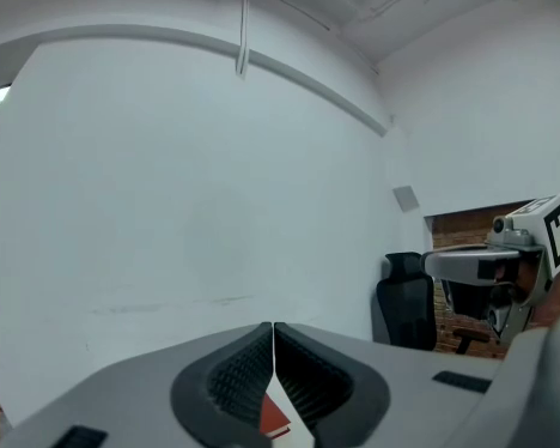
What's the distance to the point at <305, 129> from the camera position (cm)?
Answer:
~83.5 centimetres
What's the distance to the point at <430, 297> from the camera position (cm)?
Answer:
~95.4 centimetres
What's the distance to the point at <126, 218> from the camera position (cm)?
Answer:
~41.1 centimetres
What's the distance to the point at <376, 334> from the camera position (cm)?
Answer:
~93.9 centimetres
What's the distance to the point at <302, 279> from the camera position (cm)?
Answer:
~69.7 centimetres
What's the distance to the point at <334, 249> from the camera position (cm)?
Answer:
~81.6 centimetres
